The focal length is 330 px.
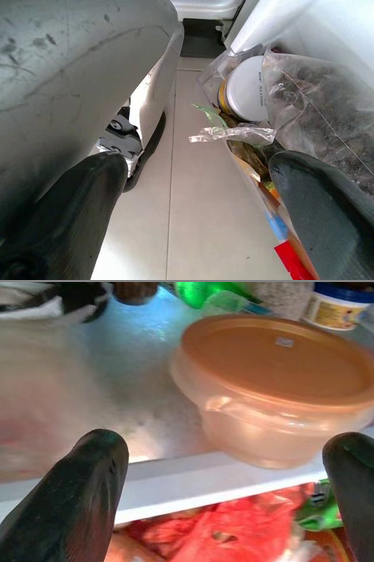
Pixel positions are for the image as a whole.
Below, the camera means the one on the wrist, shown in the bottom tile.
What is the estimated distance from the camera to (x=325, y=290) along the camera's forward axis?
1.347 ft

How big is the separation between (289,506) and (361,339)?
24.6 centimetres

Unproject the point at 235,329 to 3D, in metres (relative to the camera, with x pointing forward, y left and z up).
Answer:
(0.238, -0.035, 0.068)

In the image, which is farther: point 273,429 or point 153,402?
point 153,402

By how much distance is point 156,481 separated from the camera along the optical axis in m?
0.194

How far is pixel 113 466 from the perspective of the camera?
3.54 inches

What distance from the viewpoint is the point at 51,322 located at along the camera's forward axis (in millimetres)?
326

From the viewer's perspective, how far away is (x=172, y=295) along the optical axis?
43.5 cm

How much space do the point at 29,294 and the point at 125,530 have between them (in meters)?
0.253

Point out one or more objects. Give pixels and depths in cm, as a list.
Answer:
- orange container (281, 386): 17.6 cm

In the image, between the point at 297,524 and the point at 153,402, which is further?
the point at 297,524

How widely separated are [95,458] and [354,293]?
43.6 centimetres

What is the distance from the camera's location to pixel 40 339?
0.300 meters

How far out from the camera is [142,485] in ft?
0.627

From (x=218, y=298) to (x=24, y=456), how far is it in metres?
0.247

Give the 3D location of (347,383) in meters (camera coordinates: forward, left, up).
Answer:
(0.191, -0.097, 0.023)

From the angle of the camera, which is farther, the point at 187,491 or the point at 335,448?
the point at 187,491

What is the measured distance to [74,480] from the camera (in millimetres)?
70
